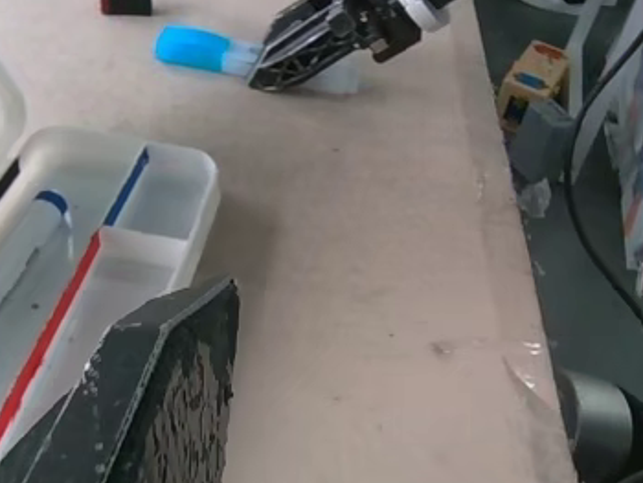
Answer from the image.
Is the surface at (320, 4) farther from the camera than the surface at (114, 425), or is it the other way around?
The surface at (320, 4)
depth of the surface at (74, 256)
No need to be exact.
0.29 meters
Looking at this photo, what's the depth of the surface at (248, 263)? No need to be exact.
0.31 meters
Calculate the distance from the surface at (248, 263) to the surface at (101, 423). No need to be exact.
0.24 meters
